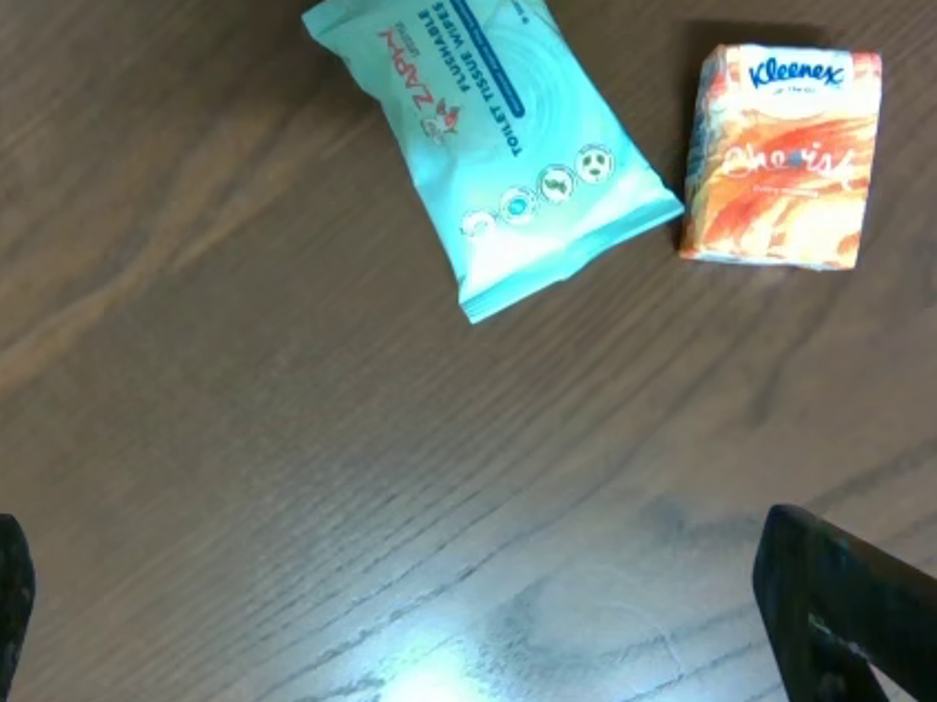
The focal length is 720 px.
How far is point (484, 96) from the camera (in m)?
0.25
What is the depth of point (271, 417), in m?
0.28
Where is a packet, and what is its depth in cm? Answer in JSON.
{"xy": [789, 98], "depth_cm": 23.9}
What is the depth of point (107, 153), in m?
0.29
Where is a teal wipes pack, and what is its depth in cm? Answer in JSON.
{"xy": [537, 184], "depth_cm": 25.1}
